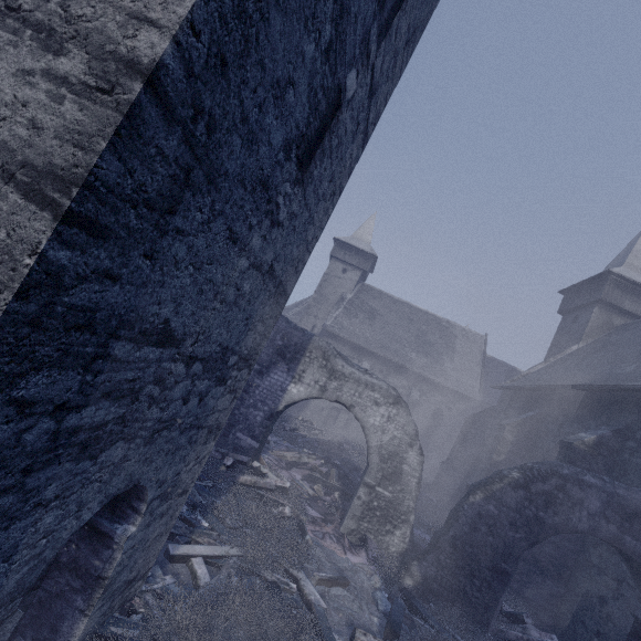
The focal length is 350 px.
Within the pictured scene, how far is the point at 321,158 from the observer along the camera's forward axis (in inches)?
139

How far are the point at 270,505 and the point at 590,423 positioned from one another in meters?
10.9

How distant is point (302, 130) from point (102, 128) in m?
1.82

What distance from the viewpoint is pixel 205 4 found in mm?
1492

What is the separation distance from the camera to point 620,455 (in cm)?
976

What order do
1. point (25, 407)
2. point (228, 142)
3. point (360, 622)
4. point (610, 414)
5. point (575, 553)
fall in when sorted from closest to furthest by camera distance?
point (25, 407)
point (228, 142)
point (360, 622)
point (575, 553)
point (610, 414)

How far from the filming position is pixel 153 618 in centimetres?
372

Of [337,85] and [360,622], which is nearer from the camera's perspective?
[337,85]

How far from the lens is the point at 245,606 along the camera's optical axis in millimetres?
4411

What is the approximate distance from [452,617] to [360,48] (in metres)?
9.06

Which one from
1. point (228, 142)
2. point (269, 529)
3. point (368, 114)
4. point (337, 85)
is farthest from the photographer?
point (269, 529)

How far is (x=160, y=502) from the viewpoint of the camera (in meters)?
3.54

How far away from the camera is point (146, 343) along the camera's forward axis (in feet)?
6.97

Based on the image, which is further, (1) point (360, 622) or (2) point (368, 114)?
(1) point (360, 622)

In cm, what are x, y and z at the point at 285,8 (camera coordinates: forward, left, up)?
(199, 19, 170)

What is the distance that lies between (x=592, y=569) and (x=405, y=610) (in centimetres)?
614

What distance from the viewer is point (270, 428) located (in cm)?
986

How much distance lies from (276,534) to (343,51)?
7425 mm

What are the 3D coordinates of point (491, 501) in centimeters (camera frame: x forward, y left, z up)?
(746, -370, -393)

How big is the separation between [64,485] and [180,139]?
6.40 ft

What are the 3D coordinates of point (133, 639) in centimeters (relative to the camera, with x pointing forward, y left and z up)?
(352, 190, -324)

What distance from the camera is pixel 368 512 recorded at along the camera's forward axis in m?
8.73

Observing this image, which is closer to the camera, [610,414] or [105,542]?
[105,542]
